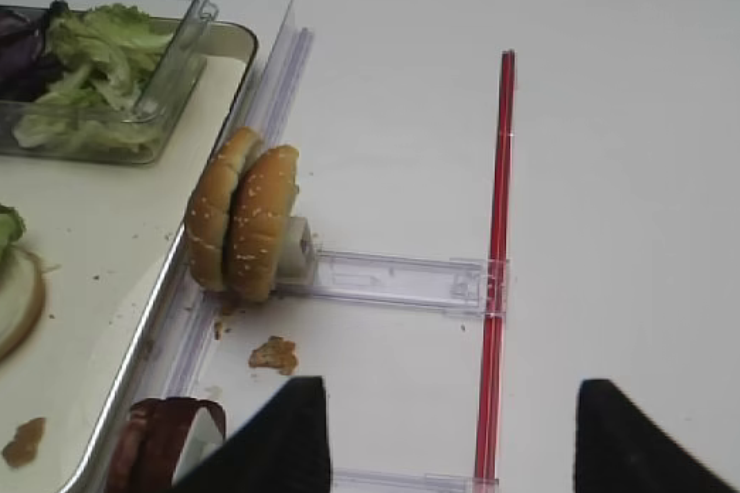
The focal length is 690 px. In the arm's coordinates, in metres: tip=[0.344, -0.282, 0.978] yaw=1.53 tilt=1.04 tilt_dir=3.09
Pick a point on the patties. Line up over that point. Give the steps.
Patties: at (145, 454)
Spot straight below the gripper: below the picture
Error right in the picture ≈ -0.125 m
Error up in the picture ≈ 0.053 m
Picture right, in the arm's axes = (cos(yaw), sin(yaw)) = (cos(1.53), sin(1.53)) = (0.041, 0.999)
Picture up, in the arm's axes = (-sin(yaw), cos(yaw)) = (-0.999, 0.041)
Move = error right × picture right + error up × picture up = -0.125 × (0.041, 0.999) + 0.053 × (-0.999, 0.041) = (-0.058, -0.123) m
Goal = tip + move = (0.344, -0.282) + (-0.058, -0.123) = (0.286, -0.405) m
Distance to move = √((-0.058)² + (-0.123)²) = 0.136 m
Lined up before moving (within 0.02 m)? 0.136 ≥ 0.02, so no
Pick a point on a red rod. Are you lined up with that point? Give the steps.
Red rod: at (496, 285)
Spot straight below the gripper: below the picture
Error right in the picture ≈ 0.031 m
Error up in the picture ≈ 0.178 m
Picture right, in the arm's axes = (cos(yaw), sin(yaw)) = (cos(1.53), sin(1.53)) = (0.041, 0.999)
Picture up, in the arm's axes = (-sin(yaw), cos(yaw)) = (-0.999, 0.041)
Move = error right × picture right + error up × picture up = 0.031 × (0.041, 0.999) + 0.178 × (-0.999, 0.041) = (-0.177, 0.038) m
Goal = tip + move = (0.344, -0.282) + (-0.177, 0.038) = (0.167, -0.244) m
Distance to move = √((-0.177)² + 0.038²) = 0.181 m
Lined up (within 0.02 m)? 0.181 ≥ 0.02, so no
